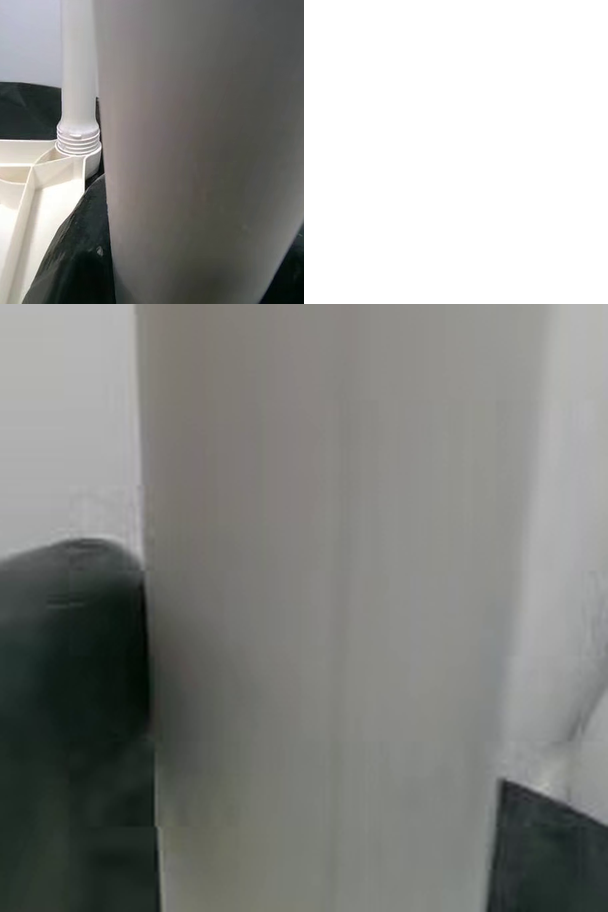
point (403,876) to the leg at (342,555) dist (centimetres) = 3
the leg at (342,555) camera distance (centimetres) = 8
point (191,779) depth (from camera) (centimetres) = 9
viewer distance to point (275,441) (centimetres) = 8
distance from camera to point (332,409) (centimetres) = 8
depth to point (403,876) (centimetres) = 10
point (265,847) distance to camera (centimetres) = 9
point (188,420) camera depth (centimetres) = 8
